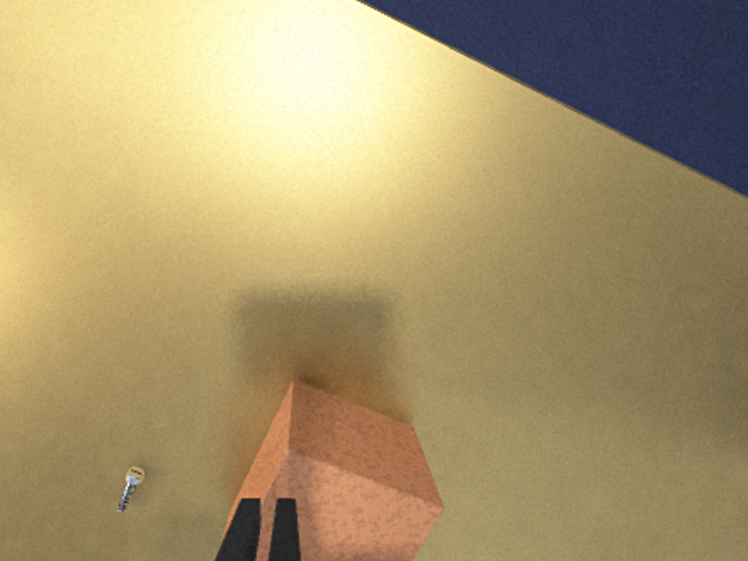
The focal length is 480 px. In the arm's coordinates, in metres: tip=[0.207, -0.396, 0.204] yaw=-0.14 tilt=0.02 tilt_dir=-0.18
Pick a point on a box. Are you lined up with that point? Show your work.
Box: at (342, 502)
Spot straight below the gripper: (289, 336)
Offset right in the picture: about 0.030 m
Offset up in the picture: about -0.059 m
Picture right, in the arm's axes = (cos(yaw), sin(yaw)) = (cos(-0.14), sin(-0.14)) = (0.990, -0.140)
Picture up, in the arm's axes = (-sin(yaw), cos(yaw)) = (0.140, 0.990)
Move = offset right * picture right + offset up * picture up = 0.030 * (0.990, -0.140) + (-0.059) * (0.140, 0.990) = (0.021, -0.063) m
Target = tip + move = (0.207, -0.396) + (0.021, -0.063) = (0.228, -0.459) m
Distance to move = sqrt(0.021^2 + (-0.063)^2) = 0.066 m
Lined up (within 0.02 m)? 0.066 >= 0.02, so no
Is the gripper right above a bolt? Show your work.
Bolt: at (131, 480)
Spot straight below the gripper: (289, 336)
Offset right in the picture: about -0.106 m
Offset up in the picture: about -0.097 m
Picture right, in the arm's axes = (cos(yaw), sin(yaw)) = (cos(-0.14), sin(-0.14)) = (0.990, -0.140)
Picture up, in the arm's axes = (-sin(yaw), cos(yaw)) = (0.140, 0.990)
Move = offset right * picture right + offset up * picture up = -0.106 * (0.990, -0.140) + (-0.097) * (0.140, 0.990) = (-0.119, -0.081) m
Target = tip + move = (0.207, -0.396) + (-0.119, -0.081) = (0.088, -0.477) m
Distance to move = sqrt((-0.119)^2 + (-0.081)^2) = 0.144 m
Lined up (within 0.02 m)? 0.144 >= 0.02, so no
